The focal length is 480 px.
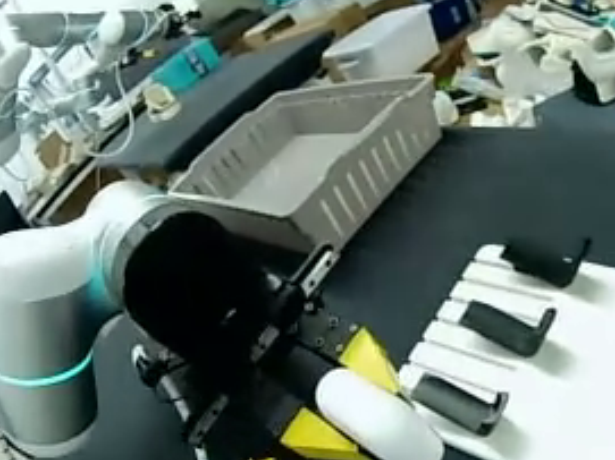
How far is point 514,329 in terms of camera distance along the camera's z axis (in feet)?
0.878

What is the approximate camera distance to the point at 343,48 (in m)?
1.807

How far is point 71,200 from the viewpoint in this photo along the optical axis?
273.0 cm

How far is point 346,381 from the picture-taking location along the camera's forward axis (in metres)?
0.178

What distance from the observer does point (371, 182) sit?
499 millimetres

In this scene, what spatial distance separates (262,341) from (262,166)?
1.822 ft

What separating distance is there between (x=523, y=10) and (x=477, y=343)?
1.232m

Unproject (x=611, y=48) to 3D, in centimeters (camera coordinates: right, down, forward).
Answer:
(46.7, -32.1, 63.2)

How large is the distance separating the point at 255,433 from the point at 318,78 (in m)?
1.336

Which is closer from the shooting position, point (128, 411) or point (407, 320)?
point (407, 320)

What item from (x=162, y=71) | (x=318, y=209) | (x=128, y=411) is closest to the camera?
(x=318, y=209)

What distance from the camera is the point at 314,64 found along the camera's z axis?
1509mm

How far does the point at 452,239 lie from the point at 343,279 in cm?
11.0

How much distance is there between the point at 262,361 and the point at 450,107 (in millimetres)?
973

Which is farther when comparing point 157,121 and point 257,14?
point 257,14

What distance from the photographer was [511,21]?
4.104 ft

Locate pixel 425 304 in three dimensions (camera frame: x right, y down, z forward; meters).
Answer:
(0.093, 0.060, 0.369)

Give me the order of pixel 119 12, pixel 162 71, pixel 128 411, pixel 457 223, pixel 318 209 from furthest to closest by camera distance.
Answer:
1. pixel 162 71
2. pixel 119 12
3. pixel 128 411
4. pixel 318 209
5. pixel 457 223

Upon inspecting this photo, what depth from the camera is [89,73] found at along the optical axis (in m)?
1.870

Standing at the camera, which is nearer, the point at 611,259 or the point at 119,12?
the point at 611,259

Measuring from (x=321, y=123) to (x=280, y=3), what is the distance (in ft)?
7.945

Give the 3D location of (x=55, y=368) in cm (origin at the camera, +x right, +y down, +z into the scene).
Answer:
(-20.2, 9.3, 32.4)

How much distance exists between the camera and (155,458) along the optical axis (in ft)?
1.385
